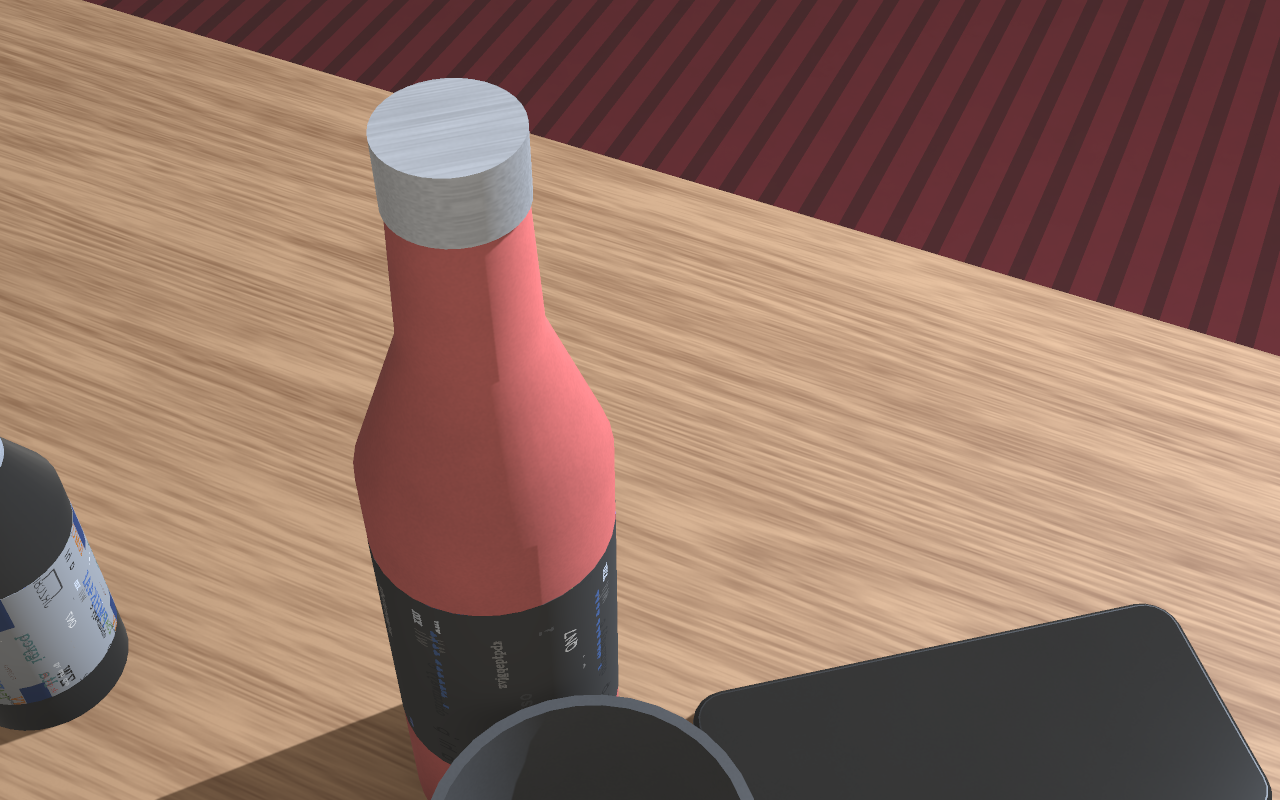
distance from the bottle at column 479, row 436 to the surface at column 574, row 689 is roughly 96 mm
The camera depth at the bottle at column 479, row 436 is 320 mm.
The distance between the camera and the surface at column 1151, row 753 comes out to 448 mm.
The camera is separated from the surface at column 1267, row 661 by 478 mm.
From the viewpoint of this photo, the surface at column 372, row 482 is 340 mm away.
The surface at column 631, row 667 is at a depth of 476 mm.
